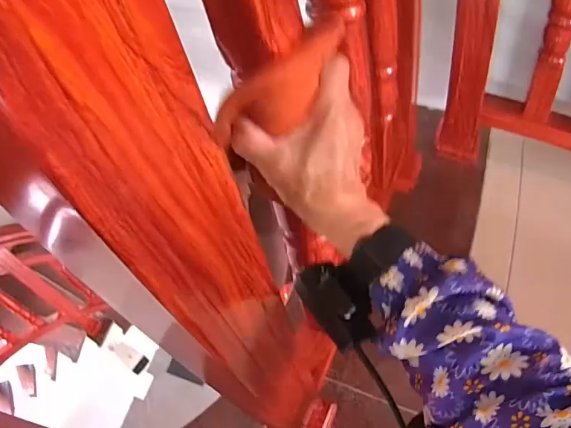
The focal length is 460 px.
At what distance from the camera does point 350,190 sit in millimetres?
322

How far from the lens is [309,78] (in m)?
0.289

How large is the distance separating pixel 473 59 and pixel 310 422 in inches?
27.21

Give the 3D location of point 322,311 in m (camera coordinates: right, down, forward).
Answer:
(0.026, 0.069, 0.321)

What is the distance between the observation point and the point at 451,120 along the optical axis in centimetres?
90.6

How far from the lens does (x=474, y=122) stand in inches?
35.17

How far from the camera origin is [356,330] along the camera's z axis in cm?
31.5

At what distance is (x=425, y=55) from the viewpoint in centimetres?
107.3

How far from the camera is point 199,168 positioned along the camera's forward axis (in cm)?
19.0

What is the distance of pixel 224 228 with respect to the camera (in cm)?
22.5

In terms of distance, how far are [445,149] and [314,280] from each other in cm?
73.2

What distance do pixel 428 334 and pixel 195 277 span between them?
0.504 ft

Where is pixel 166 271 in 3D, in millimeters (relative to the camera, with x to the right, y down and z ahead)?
(-48, 23, 181)

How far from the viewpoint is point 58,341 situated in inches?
78.59

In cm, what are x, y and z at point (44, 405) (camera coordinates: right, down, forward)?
(-103.6, 80.1, 164.5)
